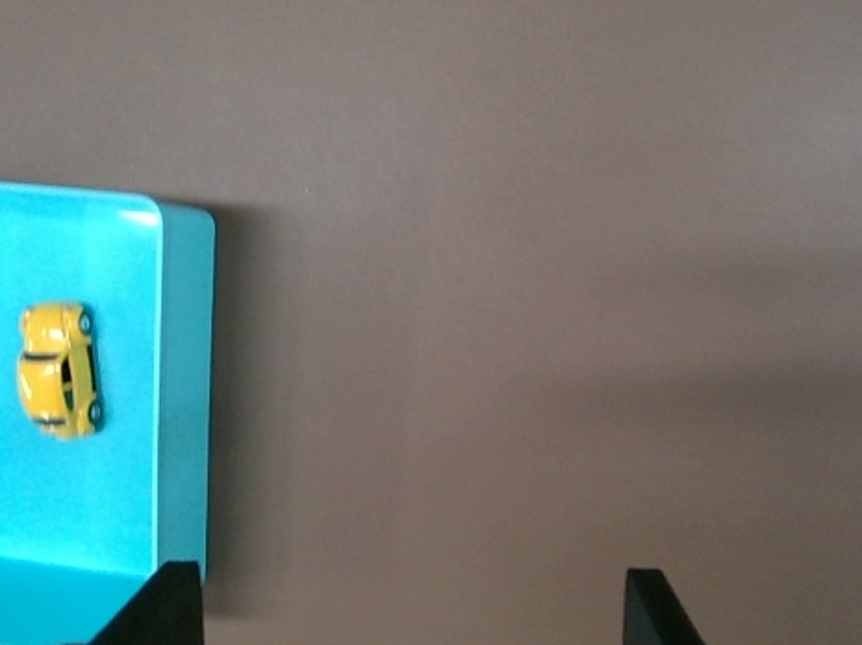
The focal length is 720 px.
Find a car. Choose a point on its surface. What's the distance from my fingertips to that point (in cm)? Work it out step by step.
Where the fingertips would meet: pixel (414, 609), depth ~ 16.4 cm
Car: pixel (58, 371), depth ~ 52.2 cm
Forward = object depth - fingertip depth = 52.2 - 16.4 = 35.8 cm
Right of the fingertips ~ -28.3 cm
Down from the fingertips ~ -3.8 cm
Total distance = sqrt(forward**2 + right**2 + down**2) = sqrt(35.8**2 + (-28.3)**2 + (-3.8)**2) = 45.8 cm
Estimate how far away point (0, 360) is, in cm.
56.5
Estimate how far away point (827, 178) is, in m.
0.490
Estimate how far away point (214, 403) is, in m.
0.554
